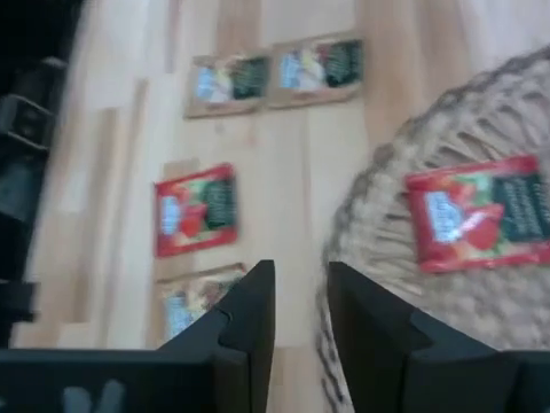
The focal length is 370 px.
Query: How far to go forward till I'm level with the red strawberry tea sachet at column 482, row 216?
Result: 11.3 centimetres
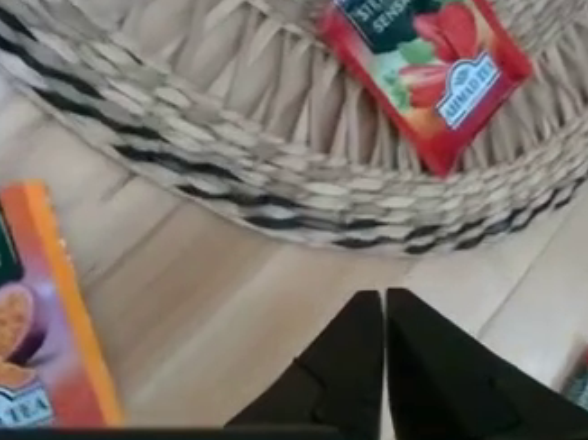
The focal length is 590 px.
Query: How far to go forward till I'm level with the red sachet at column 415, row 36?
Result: 12.2 centimetres
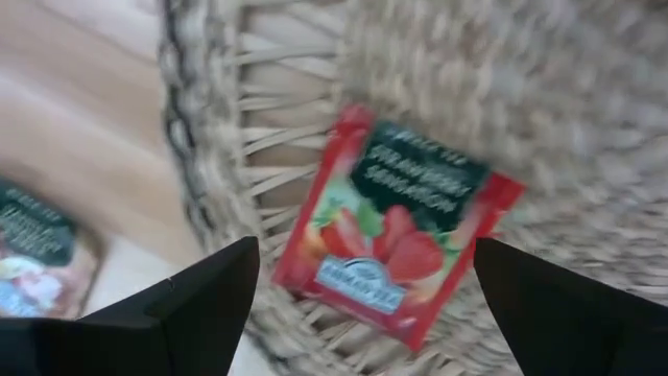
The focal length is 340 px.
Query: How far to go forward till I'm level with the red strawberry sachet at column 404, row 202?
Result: 1.5 centimetres
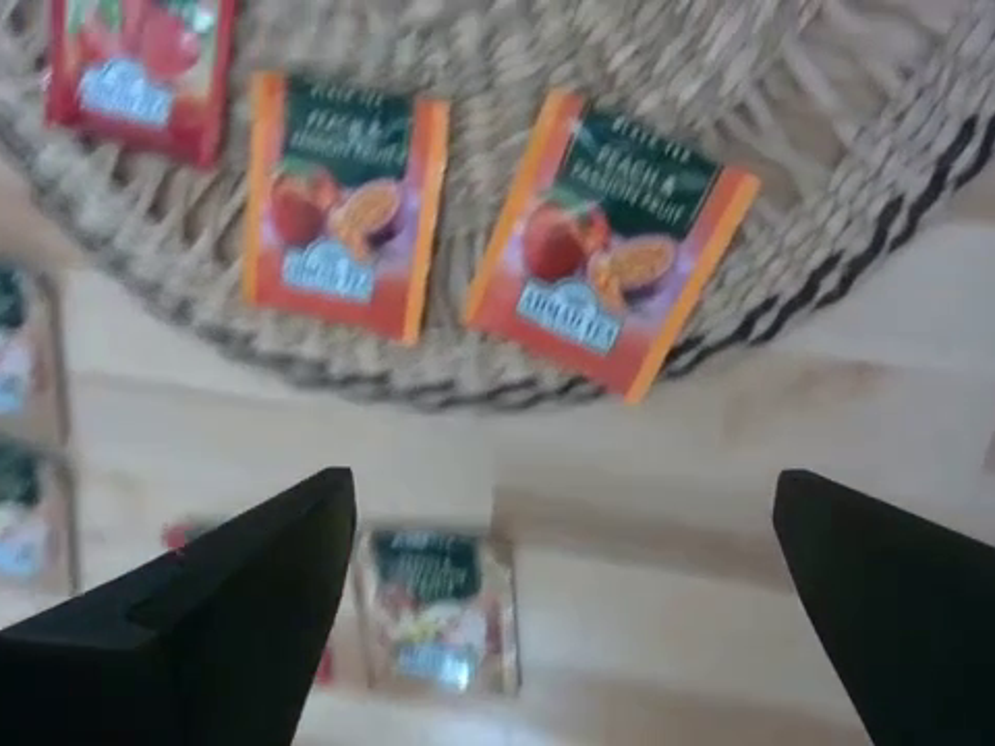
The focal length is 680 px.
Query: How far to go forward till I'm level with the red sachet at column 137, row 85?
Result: 14.8 centimetres
